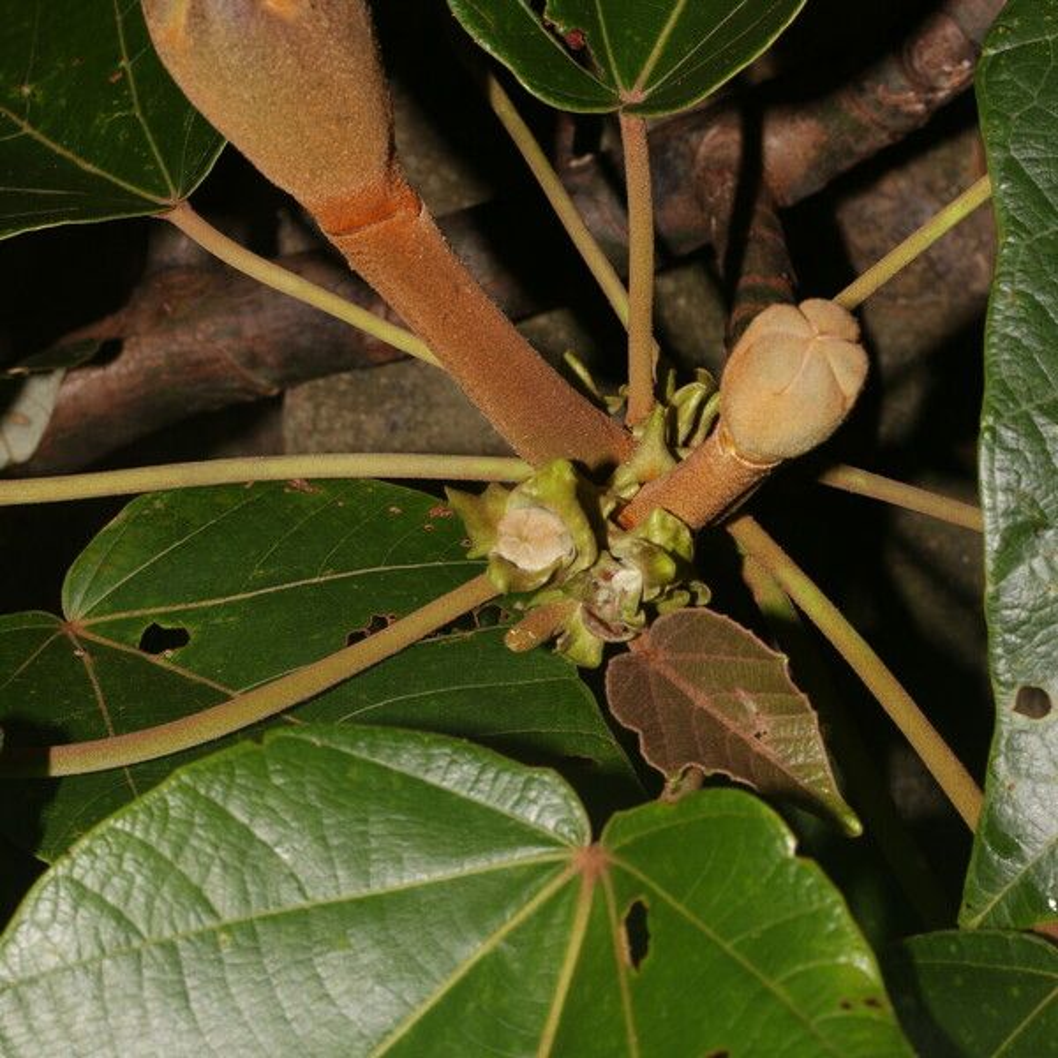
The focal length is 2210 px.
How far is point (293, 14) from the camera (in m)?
0.334
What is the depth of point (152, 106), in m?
0.428
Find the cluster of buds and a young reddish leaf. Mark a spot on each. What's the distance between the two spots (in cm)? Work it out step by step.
Cluster of buds: at (577, 561), depth: about 39.5 cm
Young reddish leaf: at (723, 709), depth: about 40.7 cm
Offset across the image: about 3.9 cm
Depth offset = 40.7 - 39.5 = 1.2 cm
Total distance = sqrt(offset across the image^2 + depth offset^2) = sqrt(3.9^2 + 1.2^2) = 4.1 cm
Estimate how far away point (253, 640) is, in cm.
46.2
